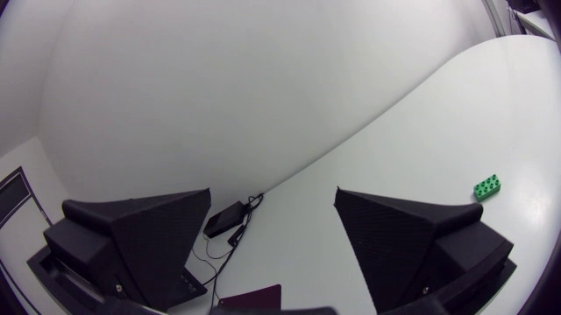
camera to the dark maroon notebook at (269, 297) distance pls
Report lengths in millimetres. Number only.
400
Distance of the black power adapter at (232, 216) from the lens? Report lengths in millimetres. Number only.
851
